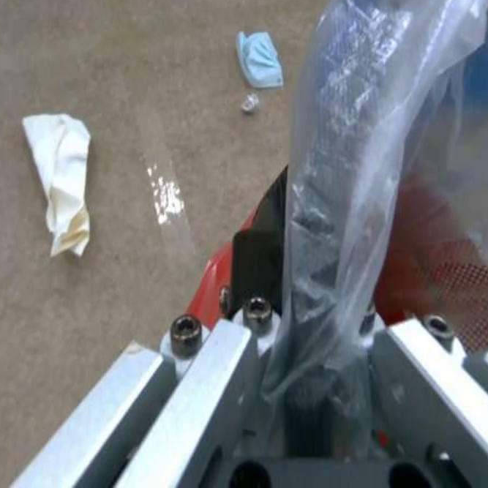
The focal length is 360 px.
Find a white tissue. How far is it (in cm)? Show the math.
Pixel: (59, 139)
Opposite edges: (53, 114), (82, 251)
Size in pixels = sqrt((82 - 53)^2 + (251 - 114)^2) = 140 px
Physical size ≈ 20.5 cm
Distance from the camera = focal length * physical size / size in pixels = 360 * 20.5 / 140 = 52.7 cm
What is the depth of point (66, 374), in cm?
43.6
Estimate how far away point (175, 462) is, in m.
0.060
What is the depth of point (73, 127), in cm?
57.0
